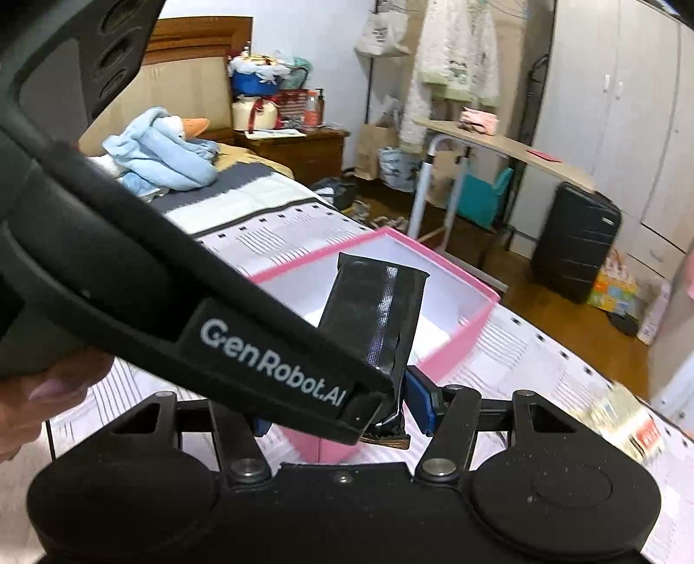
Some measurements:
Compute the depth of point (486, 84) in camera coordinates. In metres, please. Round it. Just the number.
1.25

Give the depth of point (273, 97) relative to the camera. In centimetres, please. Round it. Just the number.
117

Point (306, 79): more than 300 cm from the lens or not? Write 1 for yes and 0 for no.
0

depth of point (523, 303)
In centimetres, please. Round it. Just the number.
131

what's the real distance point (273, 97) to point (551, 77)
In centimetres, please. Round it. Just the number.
131

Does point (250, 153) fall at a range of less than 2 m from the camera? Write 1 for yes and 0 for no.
1

